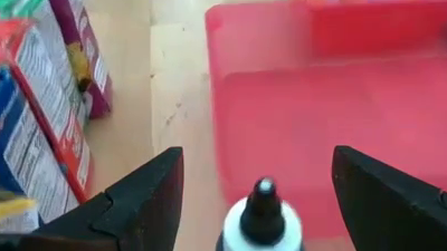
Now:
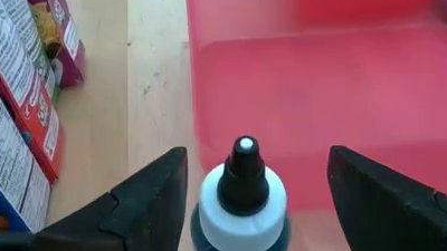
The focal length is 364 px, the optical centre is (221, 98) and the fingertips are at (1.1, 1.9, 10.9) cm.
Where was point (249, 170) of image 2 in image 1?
[268, 206]
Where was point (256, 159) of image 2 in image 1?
[275, 198]
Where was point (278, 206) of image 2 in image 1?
[294, 239]
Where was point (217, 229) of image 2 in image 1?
out of view
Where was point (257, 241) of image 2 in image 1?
out of view
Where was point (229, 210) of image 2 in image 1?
[250, 242]
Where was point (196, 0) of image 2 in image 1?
[215, 35]
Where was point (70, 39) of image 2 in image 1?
[99, 74]
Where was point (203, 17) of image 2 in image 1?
[222, 51]
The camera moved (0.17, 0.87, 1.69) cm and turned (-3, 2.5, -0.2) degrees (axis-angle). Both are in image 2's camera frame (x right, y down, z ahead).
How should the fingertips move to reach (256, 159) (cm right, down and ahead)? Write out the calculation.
Match in image 1: (275, 198)
Lens distortion: small
Corrected for the turn = (275, 198) rotated by (3, -2.5, 0.2) degrees = (258, 177)
Shift in y = 177 - 159 = 18 px
Pixels from centre = 177 - 98 = 79 px
Depth = (focal length * move down - pixels from centre * move ahead) / shift = (364 * 0.87 - 79 * 1.69) / 18 = (316.68 - 133.51) / 18 = 183.17 / 18 = 10.2 cm
Right of the camera = (x - centre x) * depth / focal length = (256 - 221) * 10.2 / 364 = 1.0 cm
Down from the camera = (y - centre y) * depth / focal length = (159 - 98) * 10.2 / 364 = 1.7 cm
From the fingertips = (right, down, depth) - fingertips = (1.0, 1.7, 10.2) - (1.1, 1.9, 10.9) = (-0.1, -0.2, -0.7) cm
Would the fingertips close on that exact spot? yes
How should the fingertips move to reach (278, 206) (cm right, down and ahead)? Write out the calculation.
Match in image 1: (294, 239)
Lens distortion: small, but the point shifts too little to triangulate reliably
Depth: about 10.4 cm
Right of the camera = (x - centre x) * depth / focal length = (278 - 221) * 10.4 / 364 = 1.6 cm
Down from the camera = (y - centre y) * depth / focal length = (206 - 98) * 10.4 / 364 = 3.1 cm
From the fingertips = (right, down, depth) - fingertips = (1.6, 3.1, 10.4) - (1.1, 1.9, 10.9) = (0.5, 1.2, -0.5) cm
Would the fingertips close on that exact spot? yes
